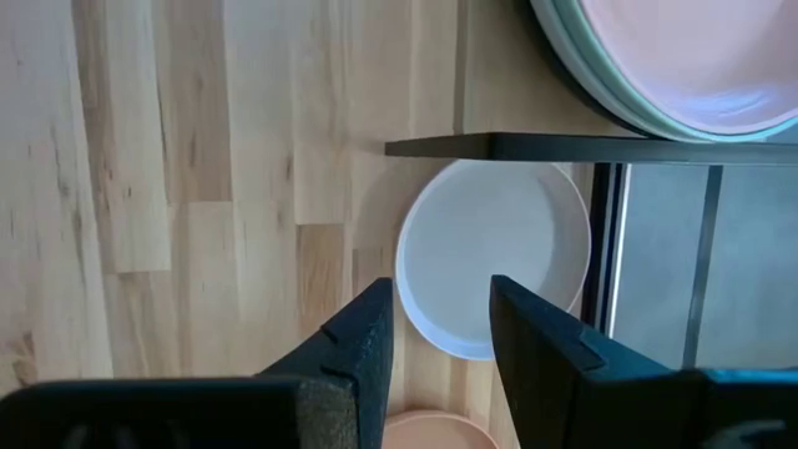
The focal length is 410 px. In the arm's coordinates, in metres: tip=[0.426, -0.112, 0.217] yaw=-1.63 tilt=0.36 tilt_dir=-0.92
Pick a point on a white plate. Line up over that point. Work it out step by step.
White plate: at (491, 255)
Going straight down, the gripper lands at: (343, 214)
Gap right in the picture ≈ 0.135 m
Gap up in the picture ≈ -0.040 m
Picture right, in the arm's axes = (cos(yaw), sin(yaw)) = (cos(-1.63), sin(-1.63)) = (-0.059, -0.998)
Picture up, in the arm's axes = (-sin(yaw), cos(yaw)) = (0.998, -0.059)
Move = gap right × picture right + gap up × picture up = 0.135 × (-0.059, -0.998) + (-0.040) × (0.998, -0.059) = (-0.048, -0.132) m
Target = tip + move = (0.426, -0.112) + (-0.048, -0.132) = (0.378, -0.244) m
Length of the move = √((-0.048)² + (-0.132)²) = 0.140 m
Lined up before the move (within 0.02 m)? 0.140 ≥ 0.02, so no
